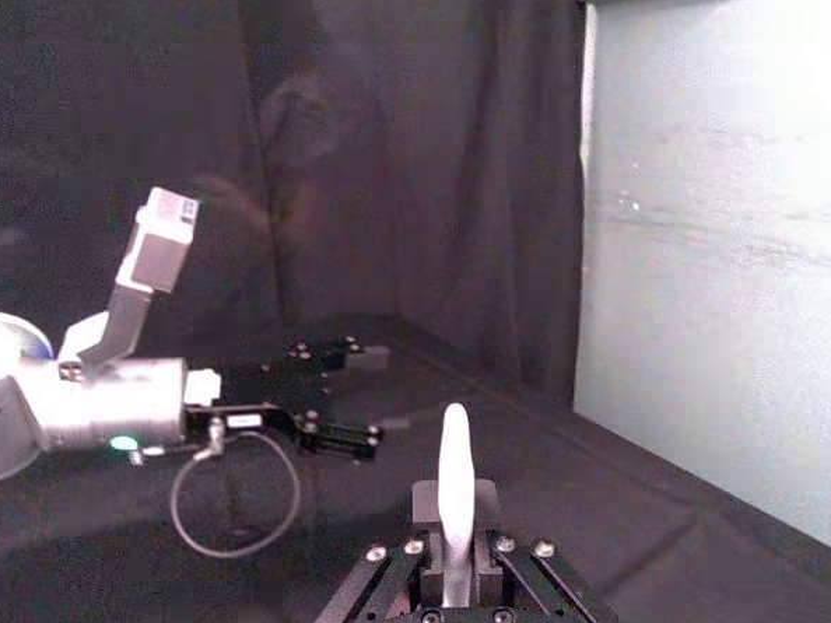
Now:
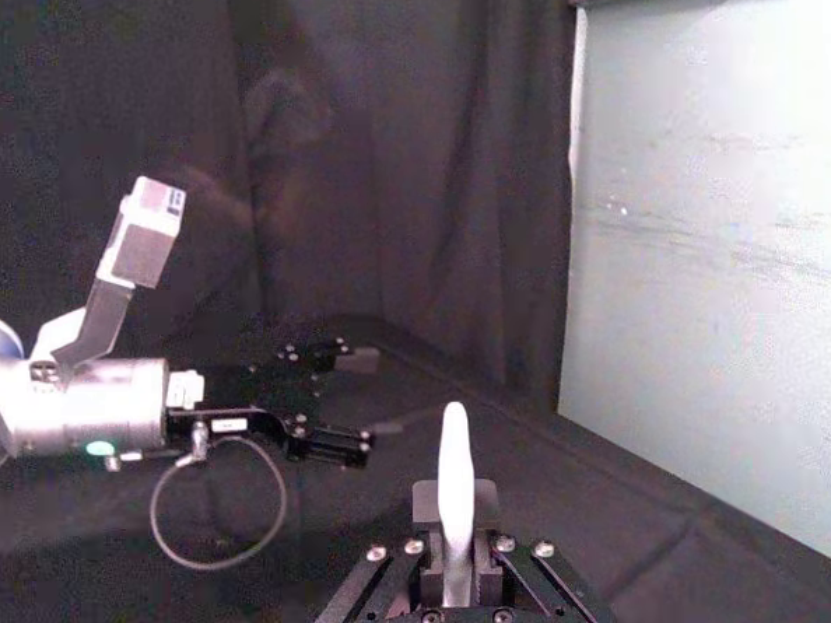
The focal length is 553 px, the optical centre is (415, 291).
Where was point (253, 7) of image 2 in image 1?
[266, 14]
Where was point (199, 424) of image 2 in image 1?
[215, 420]
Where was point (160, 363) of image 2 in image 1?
[178, 362]
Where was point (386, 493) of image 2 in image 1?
[396, 486]
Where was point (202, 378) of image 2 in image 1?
[218, 377]
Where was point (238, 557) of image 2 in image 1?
[254, 546]
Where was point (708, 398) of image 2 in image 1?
[722, 392]
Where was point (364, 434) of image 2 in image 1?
[373, 430]
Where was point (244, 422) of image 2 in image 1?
[258, 418]
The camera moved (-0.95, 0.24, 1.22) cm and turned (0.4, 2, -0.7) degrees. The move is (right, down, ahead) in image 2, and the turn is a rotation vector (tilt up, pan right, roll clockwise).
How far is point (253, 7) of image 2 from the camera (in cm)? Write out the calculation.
Same point in image 1: (266, 14)
Lens distortion: small
Without the rotation = (266, 14) rotated by (-0.4, -2, 0.7) degrees = (249, 14)
Disparity in y = 14 − 7 = 7 px, too small to triangulate
Estimated depth ≈ 70.2 cm
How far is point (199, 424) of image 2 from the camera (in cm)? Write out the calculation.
Same point in image 1: (215, 420)
Lens distortion: small
Without the rotation = (215, 420) rotated by (-0.4, -2, 0.7) degrees = (191, 423)
Disparity in x = 191 − 199 = -8 px, too small to triangulate
Estimated depth ≈ 35.5 cm
